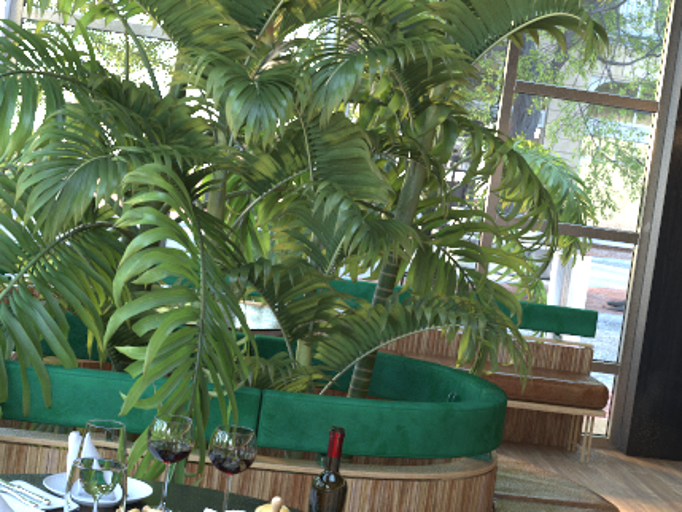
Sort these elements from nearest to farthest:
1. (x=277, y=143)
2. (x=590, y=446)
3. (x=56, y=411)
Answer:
(x=56, y=411) → (x=277, y=143) → (x=590, y=446)

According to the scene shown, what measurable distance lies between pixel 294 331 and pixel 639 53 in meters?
4.57

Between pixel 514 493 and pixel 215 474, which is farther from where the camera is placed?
pixel 514 493

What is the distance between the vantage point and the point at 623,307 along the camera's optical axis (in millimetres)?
8655

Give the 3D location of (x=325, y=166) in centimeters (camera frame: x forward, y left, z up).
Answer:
(459, 5, 29)

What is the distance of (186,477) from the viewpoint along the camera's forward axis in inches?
162

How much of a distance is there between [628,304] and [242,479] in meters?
4.94

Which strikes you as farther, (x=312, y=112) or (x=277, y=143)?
(x=277, y=143)

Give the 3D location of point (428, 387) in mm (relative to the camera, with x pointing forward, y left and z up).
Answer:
(5148, -321, -479)

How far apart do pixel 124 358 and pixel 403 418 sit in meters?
1.31

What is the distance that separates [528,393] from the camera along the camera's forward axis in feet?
26.1

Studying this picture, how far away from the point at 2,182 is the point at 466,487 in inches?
66.6

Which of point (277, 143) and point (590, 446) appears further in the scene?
point (590, 446)

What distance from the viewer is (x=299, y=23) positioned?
27.4 ft

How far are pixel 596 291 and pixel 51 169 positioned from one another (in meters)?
5.19

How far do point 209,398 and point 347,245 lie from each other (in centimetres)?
60

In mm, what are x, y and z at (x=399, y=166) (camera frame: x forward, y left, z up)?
(4869, -204, 310)

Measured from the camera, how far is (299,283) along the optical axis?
4.57 m

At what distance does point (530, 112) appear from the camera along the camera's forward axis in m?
8.50

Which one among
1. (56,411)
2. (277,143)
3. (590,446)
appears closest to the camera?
(56,411)

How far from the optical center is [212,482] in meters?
4.12

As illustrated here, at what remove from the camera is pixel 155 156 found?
4139 millimetres

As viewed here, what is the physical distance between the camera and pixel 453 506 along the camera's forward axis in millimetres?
4344
